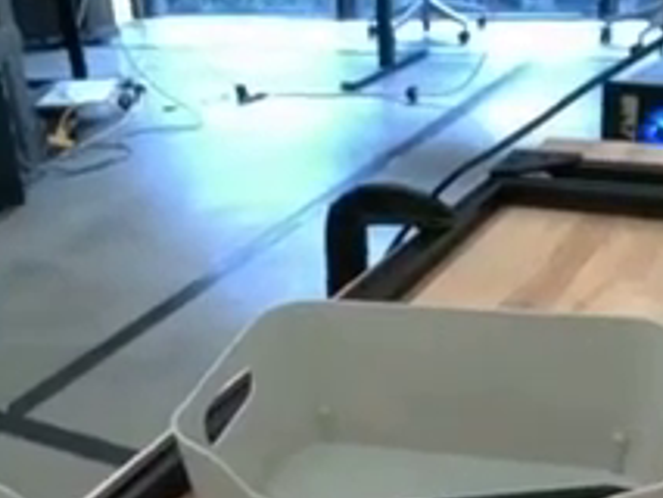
Prompt: Determine whether the spot at pixel (319,14) is positioned farther from the camera than the spot at pixel (210,437).
Response: Yes

Prompt: Work out whether the spot at pixel (549,17) or the spot at pixel (427,477) is the more distant one.
Response: The spot at pixel (549,17)

Prompt: Depth estimate for the spot at pixel (250,70), please. Answer in m.
Response: 5.46 m

Prompt: Between the spot at pixel (141,390) and the spot at pixel (362,393), which is further from where the shot was taken?
Response: The spot at pixel (141,390)

Prompt: Distance from the spot at pixel (427,477) to the spot at pixel (549,17)? Answer in m.
Response: 5.07 m

